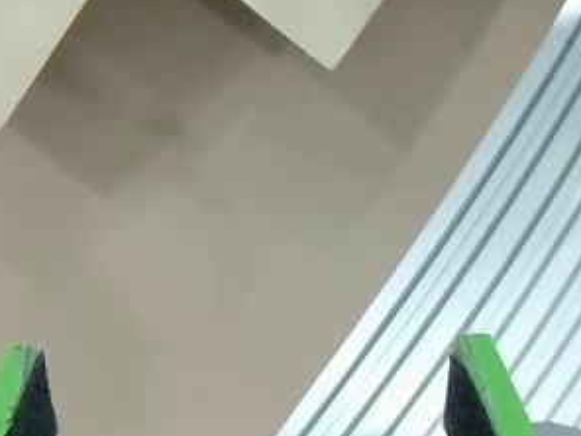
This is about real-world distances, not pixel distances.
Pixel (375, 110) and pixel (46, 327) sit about 247 millimeters from each other.
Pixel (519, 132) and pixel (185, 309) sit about 348 millimeters from each other.
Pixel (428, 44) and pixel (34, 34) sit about 248 millimeters from each other.
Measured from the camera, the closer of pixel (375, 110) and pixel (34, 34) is pixel (34, 34).
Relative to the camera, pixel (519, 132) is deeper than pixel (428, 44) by 161 millimeters.
